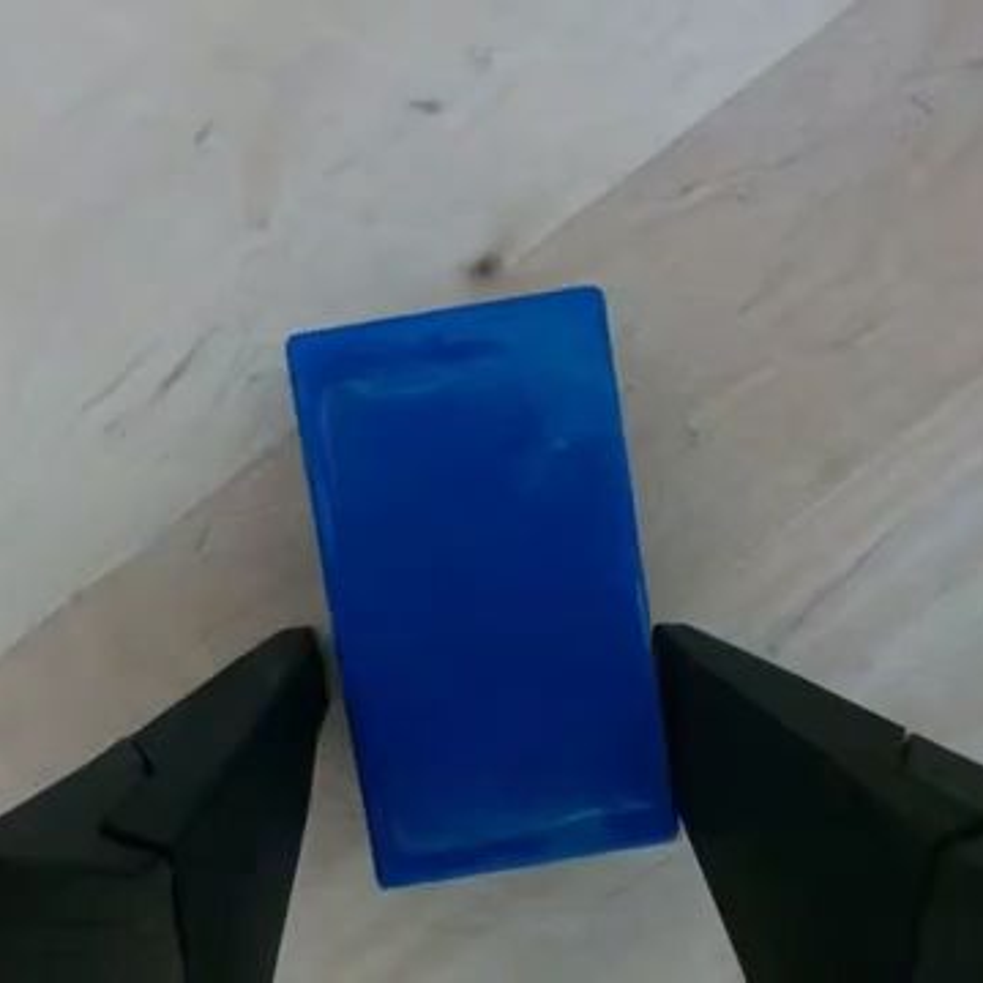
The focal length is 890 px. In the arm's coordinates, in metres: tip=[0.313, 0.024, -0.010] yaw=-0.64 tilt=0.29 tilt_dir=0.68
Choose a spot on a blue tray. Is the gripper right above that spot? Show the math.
Blue tray: pixel (457, 400)
Spot straight below the gripper: (476, 654)
Offset right in the picture ≈ -0.003 m
Offset up in the picture ≈ 0.031 m
Picture right, in the arm's axes = (cos(yaw), sin(yaw)) = (cos(-0.64), sin(-0.64)) = (0.802, -0.597)
Picture up, in the arm's axes = (-sin(yaw), cos(yaw)) = (0.597, 0.802)
Move = offset right × picture right + offset up × picture up = -0.003 × (0.802, -0.597) + 0.031 × (0.597, 0.802) = (0.016, 0.027) m
New position = tip + move = (0.313, 0.024) + (0.016, 0.027) = (0.329, 0.051) m
Distance to move = √(0.016² + 0.027²) = 0.031 m
Lined up (within 0.02 m)? 0.031 ≥ 0.02, so no
